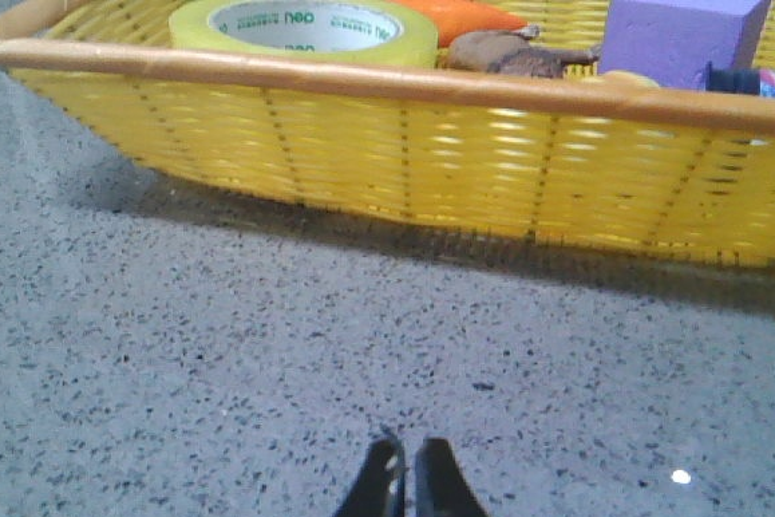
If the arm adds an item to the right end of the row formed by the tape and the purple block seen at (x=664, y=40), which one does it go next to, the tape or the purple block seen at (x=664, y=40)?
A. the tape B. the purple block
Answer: B. the purple block
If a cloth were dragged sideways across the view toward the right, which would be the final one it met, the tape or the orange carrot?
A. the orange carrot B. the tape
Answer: A. the orange carrot
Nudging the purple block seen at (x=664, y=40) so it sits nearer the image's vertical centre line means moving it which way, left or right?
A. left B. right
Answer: A. left
